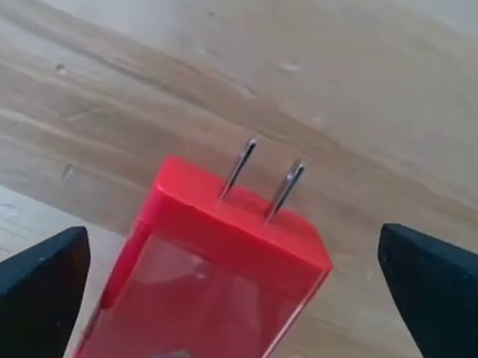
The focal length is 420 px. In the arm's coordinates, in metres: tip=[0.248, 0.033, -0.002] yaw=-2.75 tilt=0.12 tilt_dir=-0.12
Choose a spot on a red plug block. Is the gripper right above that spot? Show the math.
Red plug block: pixel (222, 270)
Spot straight below the gripper: (244, 239)
Error right in the picture ≈ -0.005 m
Error up in the picture ≈ -0.001 m
Picture right, in the arm's axes = (cos(yaw), sin(yaw)) = (cos(-2.75), sin(-2.75)) = (-0.924, -0.382)
Picture up, in the arm's axes = (-sin(yaw), cos(yaw)) = (0.382, -0.924)
Move = error right * picture right + error up * picture up = -0.005 * (-0.924, -0.382) + (-0.001) * (0.382, -0.924) = (0.004, 0.003) m
New position = tip + move = (0.248, 0.033) + (0.004, 0.003) = (0.252, 0.036) m
Length of the move = sqrt(0.004^2 + 0.003^2) = 0.005 m
Lined up (within 0.02 m)? 0.005 < 0.02, so yes
